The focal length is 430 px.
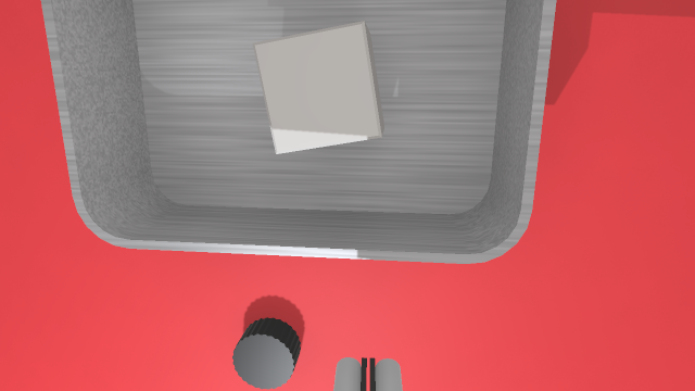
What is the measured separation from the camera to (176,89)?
0.562 ft

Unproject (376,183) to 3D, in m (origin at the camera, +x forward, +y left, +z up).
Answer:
(0.172, -0.011, 0.005)

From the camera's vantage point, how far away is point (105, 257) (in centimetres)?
19.7

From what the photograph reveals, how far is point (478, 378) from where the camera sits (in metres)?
0.192

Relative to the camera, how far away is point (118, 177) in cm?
16.0

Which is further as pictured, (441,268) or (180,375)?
(180,375)

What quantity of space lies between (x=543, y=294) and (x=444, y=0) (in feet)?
0.403

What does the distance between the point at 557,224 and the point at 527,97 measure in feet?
0.229

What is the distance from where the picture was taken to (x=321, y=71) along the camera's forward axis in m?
0.130

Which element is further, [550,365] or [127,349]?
[127,349]

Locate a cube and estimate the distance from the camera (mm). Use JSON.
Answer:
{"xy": [320, 87], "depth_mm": 131}

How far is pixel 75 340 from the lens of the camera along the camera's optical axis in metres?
0.211

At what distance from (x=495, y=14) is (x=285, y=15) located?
7.6cm

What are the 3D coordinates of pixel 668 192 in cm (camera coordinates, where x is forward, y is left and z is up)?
(16.4, -12.2, 0.1)

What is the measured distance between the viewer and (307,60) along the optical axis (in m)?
0.130

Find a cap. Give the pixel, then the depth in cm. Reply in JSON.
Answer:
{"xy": [267, 353], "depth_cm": 18.5}

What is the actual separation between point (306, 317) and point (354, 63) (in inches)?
4.59

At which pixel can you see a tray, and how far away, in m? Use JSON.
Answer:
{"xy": [215, 161], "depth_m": 0.177}

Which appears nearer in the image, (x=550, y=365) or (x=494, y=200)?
(x=494, y=200)

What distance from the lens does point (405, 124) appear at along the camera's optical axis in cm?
16.5
